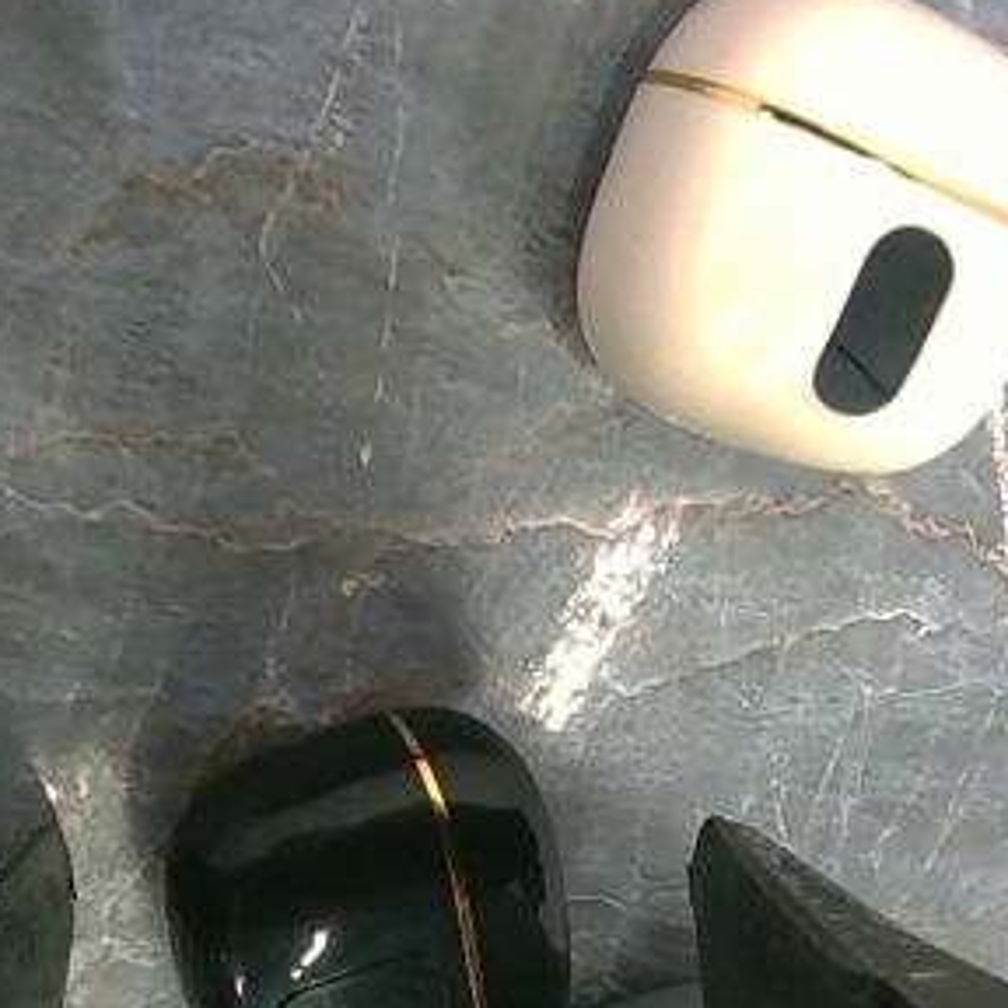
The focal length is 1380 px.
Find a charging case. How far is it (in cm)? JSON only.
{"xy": [838, 208], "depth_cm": 12.7}
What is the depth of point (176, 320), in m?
0.133
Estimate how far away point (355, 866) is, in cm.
14.1
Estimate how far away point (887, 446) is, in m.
0.145
